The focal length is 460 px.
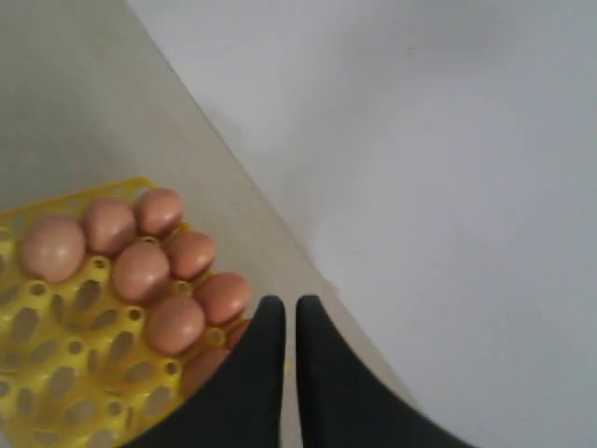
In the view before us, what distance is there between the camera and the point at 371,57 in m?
0.471

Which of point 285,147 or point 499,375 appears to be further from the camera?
point 285,147

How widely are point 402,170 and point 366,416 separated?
0.432m

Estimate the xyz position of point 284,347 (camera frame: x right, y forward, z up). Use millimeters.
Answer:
(-3, 90, -28)

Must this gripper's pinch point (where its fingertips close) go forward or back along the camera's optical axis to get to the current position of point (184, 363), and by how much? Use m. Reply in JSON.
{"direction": "forward", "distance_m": 0.230}

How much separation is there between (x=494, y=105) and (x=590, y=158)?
0.088 metres

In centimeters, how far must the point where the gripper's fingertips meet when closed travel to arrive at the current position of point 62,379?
26.8

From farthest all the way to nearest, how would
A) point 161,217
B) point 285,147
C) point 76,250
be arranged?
point 285,147, point 161,217, point 76,250

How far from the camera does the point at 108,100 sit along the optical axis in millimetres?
555

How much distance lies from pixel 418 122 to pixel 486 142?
0.067 metres

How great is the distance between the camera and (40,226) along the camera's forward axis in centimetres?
34.1

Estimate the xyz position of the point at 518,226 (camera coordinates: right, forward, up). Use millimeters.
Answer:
(206, 431, -20)

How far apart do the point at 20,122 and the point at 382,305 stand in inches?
17.12

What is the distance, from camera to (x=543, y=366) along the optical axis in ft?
1.480

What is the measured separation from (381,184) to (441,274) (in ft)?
0.377

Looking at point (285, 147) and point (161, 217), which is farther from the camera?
point (285, 147)

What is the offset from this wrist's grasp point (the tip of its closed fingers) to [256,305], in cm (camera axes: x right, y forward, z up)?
(-4.3, 37.0, -7.5)

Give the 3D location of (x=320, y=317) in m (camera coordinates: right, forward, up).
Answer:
(0.005, 0.104, -0.025)

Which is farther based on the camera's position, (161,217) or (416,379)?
(416,379)

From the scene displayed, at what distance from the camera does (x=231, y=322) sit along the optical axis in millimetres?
393

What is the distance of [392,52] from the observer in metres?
0.456

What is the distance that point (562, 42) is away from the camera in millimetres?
363

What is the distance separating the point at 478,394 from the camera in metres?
0.497

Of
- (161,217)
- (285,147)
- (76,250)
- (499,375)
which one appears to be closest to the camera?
(76,250)

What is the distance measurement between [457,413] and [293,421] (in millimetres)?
192

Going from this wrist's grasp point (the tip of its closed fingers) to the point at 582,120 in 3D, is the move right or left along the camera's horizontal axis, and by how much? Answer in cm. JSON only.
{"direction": "right", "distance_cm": 23.3}

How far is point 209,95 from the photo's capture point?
24.69 inches
